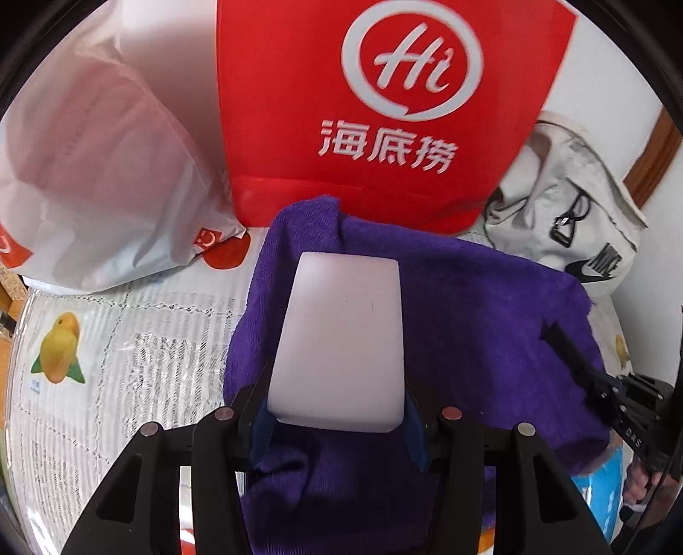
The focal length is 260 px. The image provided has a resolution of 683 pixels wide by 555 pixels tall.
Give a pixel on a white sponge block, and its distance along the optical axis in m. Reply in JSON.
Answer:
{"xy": [341, 341], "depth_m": 0.101}

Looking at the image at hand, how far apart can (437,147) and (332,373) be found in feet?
0.527

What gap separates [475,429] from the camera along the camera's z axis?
6.6cm

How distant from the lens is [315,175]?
173 millimetres

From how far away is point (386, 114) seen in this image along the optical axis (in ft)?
0.428

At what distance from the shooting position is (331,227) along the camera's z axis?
0.171 meters

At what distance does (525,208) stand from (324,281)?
22.9cm

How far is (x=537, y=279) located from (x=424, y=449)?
244 millimetres

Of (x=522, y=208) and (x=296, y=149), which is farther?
(x=522, y=208)

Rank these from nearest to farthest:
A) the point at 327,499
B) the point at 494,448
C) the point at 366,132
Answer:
1. the point at 494,448
2. the point at 327,499
3. the point at 366,132

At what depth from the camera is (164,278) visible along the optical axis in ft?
0.574

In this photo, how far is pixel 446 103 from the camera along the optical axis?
0.394 feet

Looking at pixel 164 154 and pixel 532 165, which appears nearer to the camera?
pixel 164 154

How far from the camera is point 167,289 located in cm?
17.1

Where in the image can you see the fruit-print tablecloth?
[106,341]

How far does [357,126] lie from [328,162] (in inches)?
1.35

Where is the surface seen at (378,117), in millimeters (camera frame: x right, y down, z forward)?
(26, -111, 133)

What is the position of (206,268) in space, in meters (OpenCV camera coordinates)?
(-0.102, -0.022, 0.186)

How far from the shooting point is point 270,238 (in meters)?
0.164
